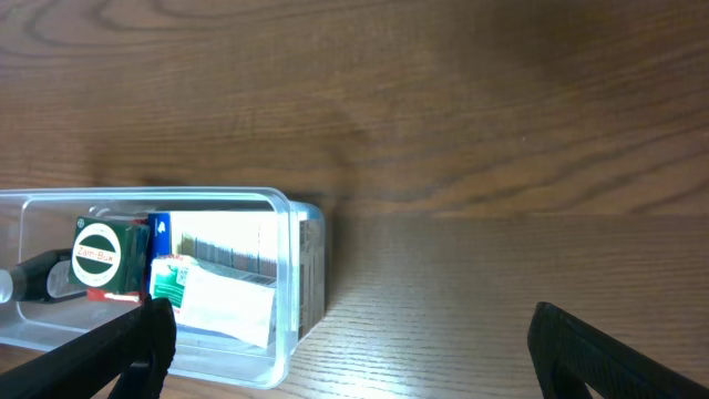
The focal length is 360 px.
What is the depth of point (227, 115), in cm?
36.3
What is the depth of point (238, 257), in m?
0.315
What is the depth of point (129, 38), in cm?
40.5
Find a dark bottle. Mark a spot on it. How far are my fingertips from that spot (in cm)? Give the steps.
Where the fingertips would meet: pixel (350, 330), depth ≈ 9.5 cm
Dark bottle: pixel (36, 282), depth ≈ 33.0 cm
Forward = object depth - fingertip depth = 33.0 - 9.5 = 23.5 cm
Right of the fingertips ≈ -29.2 cm
Down from the fingertips ≈ 4.3 cm
Straight-line distance = √(forward² + right² + down²) = √(23.5² + (-29.2)² + 4.3²) = 37.7 cm
